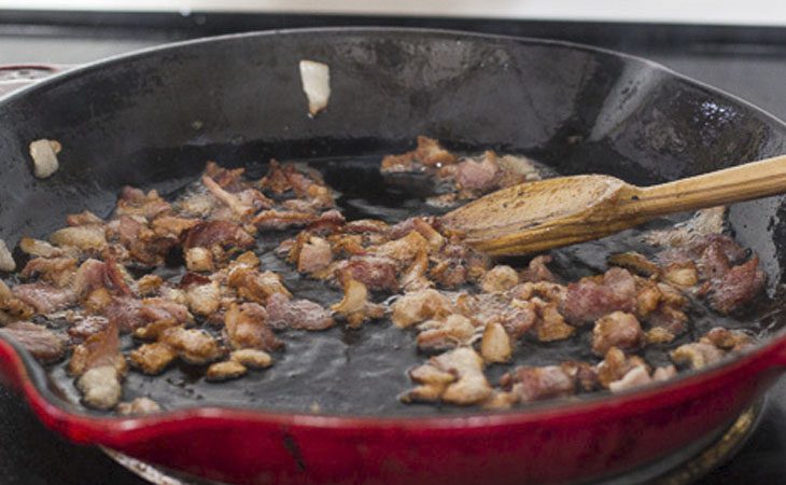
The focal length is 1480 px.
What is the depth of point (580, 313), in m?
0.53
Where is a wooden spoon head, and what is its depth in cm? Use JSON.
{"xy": [541, 216], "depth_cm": 57.2}
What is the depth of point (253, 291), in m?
0.55
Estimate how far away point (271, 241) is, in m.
0.60
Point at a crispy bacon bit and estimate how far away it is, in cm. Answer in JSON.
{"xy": [450, 379], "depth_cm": 48.6}
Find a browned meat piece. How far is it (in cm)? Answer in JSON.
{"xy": [99, 369], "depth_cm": 49.7}
